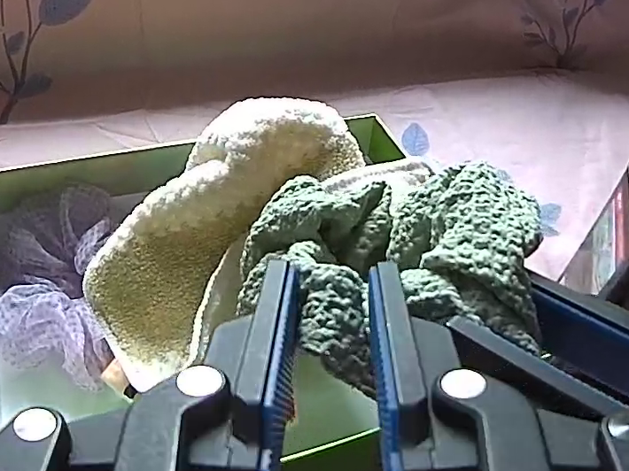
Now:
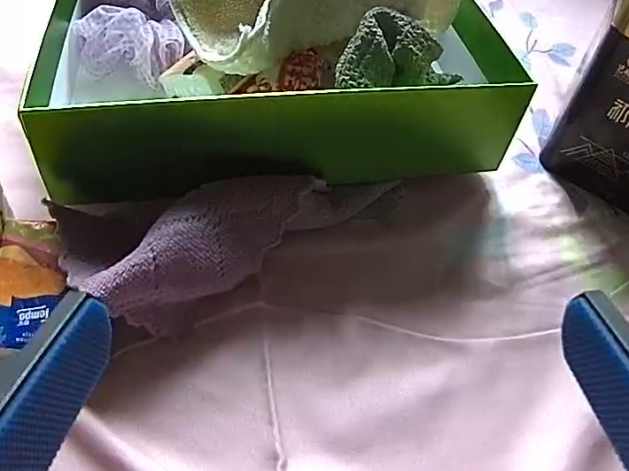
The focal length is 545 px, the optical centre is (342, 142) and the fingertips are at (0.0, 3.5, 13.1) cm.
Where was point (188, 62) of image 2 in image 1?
[124, 378]
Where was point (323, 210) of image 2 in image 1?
out of view
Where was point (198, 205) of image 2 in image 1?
out of view
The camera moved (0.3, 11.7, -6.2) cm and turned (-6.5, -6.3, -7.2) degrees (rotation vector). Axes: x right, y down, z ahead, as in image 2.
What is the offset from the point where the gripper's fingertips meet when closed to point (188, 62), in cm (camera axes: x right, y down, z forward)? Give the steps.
Same point in image 1: (124, 378)
Lens distortion: too large to triangulate
Estimated depth: about 31.3 cm
Right of the camera: about -9.2 cm
Down from the camera: about -4.8 cm
Offset = (right, down, depth) - fingertips = (-9.2, -4.8, 31.3) - (0.0, 3.5, 13.1) = (-9.2, -8.3, 18.2) cm
Is that point where the fingertips would close? no
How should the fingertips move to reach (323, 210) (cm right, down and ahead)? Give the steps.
Same point in image 1: out of view, so can't triangulate
Estimated depth: about 29.7 cm
Right of the camera = (x - centre x) * depth / focal length = (323 - 342) * 29.7 / 545 = -1.0 cm
Down from the camera = (y - centre y) * depth / focal length = (210 - 142) * 29.7 / 545 = 3.7 cm
Offset = (right, down, depth) - fingertips = (-1.0, 3.7, 29.7) - (0.0, 3.5, 13.1) = (-1.0, 0.2, 16.6) cm
Is that point where the fingertips would close? no
